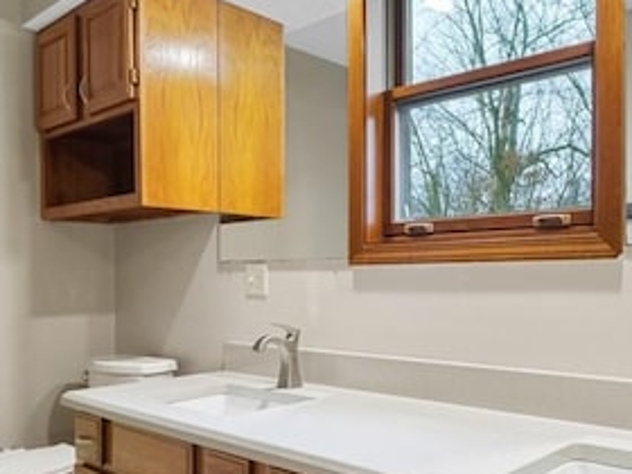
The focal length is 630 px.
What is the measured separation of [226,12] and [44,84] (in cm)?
94

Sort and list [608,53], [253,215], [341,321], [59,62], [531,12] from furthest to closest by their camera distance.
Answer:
[59,62], [253,215], [341,321], [531,12], [608,53]

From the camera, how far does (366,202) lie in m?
1.92

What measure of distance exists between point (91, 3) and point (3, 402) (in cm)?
167

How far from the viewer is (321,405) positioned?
5.60 feet

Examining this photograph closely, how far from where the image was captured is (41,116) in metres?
2.97

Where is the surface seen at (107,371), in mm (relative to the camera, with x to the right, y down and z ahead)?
(-794, 537, 2615)

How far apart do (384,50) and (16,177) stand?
1792mm

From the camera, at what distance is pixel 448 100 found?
1.84 m

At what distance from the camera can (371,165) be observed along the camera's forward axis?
6.37 feet

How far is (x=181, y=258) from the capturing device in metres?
2.72

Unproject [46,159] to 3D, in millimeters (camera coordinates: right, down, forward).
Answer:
(-1133, -324, 3001)

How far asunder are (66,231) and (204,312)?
0.90 m

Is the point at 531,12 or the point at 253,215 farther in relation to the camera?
the point at 253,215

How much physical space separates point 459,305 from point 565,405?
0.39 meters

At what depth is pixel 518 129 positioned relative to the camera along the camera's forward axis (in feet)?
5.47

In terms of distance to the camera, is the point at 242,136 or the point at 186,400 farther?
the point at 242,136

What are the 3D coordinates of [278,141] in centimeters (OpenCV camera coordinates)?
(-11, -34, 235)

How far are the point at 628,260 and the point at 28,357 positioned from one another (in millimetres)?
2543

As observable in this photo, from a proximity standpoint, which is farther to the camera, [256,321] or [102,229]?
[102,229]

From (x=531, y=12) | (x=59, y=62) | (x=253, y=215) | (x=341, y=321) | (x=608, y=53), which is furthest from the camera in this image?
(x=59, y=62)

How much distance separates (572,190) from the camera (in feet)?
4.95

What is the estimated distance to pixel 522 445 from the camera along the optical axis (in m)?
1.22
